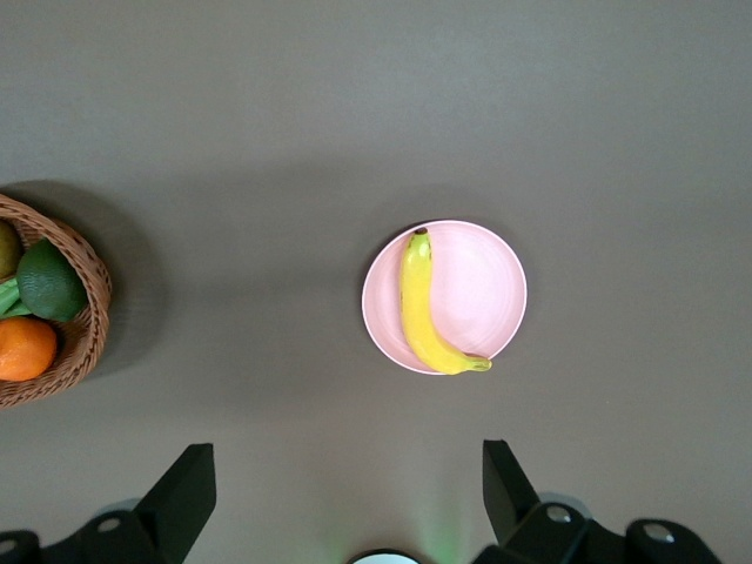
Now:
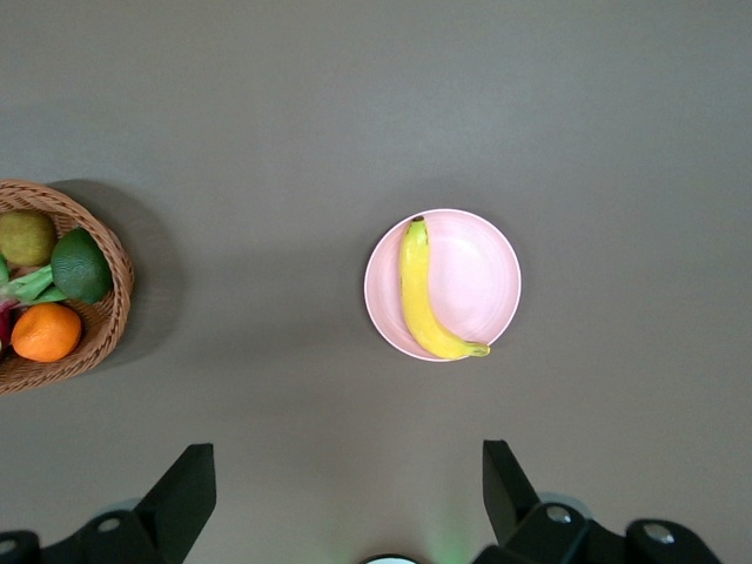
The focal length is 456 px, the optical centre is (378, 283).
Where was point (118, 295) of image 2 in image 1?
[94, 314]
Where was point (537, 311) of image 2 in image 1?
[540, 323]
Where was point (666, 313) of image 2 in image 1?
[671, 324]
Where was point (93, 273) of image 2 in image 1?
[65, 290]
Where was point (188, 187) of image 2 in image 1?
[167, 191]
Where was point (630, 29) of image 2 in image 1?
[662, 22]
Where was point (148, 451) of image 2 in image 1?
[137, 459]
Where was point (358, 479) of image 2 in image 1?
[353, 483]
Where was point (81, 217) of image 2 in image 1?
[47, 231]
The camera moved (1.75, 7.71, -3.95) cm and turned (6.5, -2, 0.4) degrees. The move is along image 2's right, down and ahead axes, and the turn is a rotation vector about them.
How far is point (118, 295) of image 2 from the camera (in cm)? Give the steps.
Same point in image 1: (94, 314)
Lens distortion: small
With the camera's turn undone = (94, 314) rotated by (-6.5, 2, -0.4) degrees = (112, 367)
Parallax in y = 367 - 295 = 72 px
Pixels from centre = 367 - 283 = 84 px
Depth = (focal length * move down - pixels from centre * move ahead) / parallax = (456 * 7.71 - 84 * (-3.95)) / 72 = (3515.76 - (-331.8)) / 72 = 3847.56 / 72 = 53.4 cm
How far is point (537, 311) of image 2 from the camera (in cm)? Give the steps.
Same point in image 1: (540, 323)
Lens distortion: small
With the camera's turn undone = (540, 323) rotated by (-6.5, 2, -0.4) degrees = (562, 376)
Parallax in y = 376 - 311 = 65 px
Pixels from centre = 376 - 283 = 93 px
Depth = (focal length * move down - pixels from centre * move ahead) / parallax = (456 * 7.71 - 93 * (-3.95)) / 65 = (3515.76 - (-367.35)) / 65 = 3883.11 / 65 = 59.7 cm
